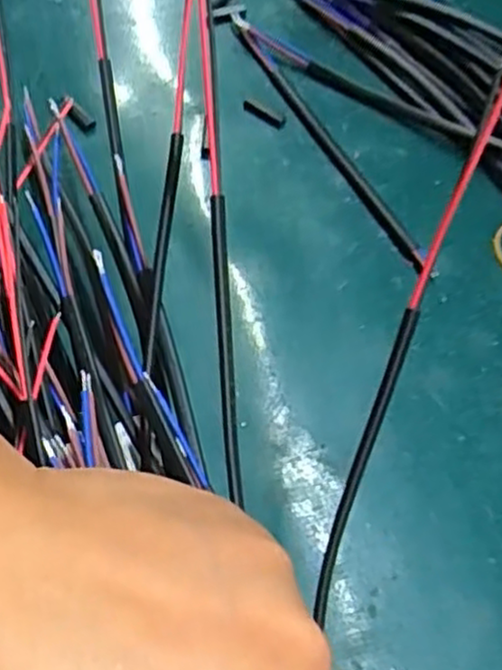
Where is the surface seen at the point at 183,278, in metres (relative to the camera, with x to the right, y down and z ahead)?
(-0.026, -0.018, 0.264)

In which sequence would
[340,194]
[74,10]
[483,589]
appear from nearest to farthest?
[483,589] < [340,194] < [74,10]

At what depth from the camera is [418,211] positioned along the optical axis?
29.5cm

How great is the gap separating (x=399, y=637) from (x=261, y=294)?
127 mm

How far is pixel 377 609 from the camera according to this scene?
214 millimetres

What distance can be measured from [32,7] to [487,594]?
29.6 centimetres

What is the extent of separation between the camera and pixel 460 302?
0.275m

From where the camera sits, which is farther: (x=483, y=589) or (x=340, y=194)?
(x=340, y=194)

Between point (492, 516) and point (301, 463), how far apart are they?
0.063 m

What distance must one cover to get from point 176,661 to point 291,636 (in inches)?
0.90

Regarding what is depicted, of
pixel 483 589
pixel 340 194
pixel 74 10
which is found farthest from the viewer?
pixel 74 10

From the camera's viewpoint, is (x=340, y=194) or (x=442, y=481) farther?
(x=340, y=194)

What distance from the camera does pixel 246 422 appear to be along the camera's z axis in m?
0.239

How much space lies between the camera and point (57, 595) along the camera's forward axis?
0.112m

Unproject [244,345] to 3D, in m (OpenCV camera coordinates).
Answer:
(-0.003, 0.006, 0.254)

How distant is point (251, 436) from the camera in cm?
23.6

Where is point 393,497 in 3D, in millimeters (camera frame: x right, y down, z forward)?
(45, 55, 232)

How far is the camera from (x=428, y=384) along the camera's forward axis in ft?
0.837

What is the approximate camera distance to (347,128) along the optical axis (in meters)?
0.312

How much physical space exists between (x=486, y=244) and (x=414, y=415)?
0.254ft

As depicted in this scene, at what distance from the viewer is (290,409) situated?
0.244 metres
